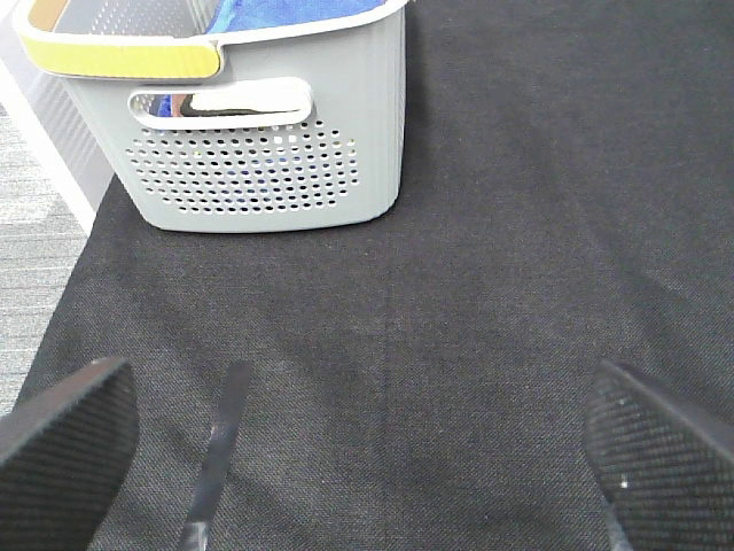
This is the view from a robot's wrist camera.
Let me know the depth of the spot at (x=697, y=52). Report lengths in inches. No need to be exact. Depth: 24 inches.
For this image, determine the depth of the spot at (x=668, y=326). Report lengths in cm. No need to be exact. 40 centimeters or so.
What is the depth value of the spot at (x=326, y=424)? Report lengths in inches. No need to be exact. Its depth is about 15 inches.
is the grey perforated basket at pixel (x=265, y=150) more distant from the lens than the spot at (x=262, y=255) No.
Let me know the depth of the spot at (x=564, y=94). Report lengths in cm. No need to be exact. I'd estimate 58 centimeters.
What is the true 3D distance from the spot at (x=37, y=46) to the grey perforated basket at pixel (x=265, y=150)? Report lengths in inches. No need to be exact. Just about 6 inches.
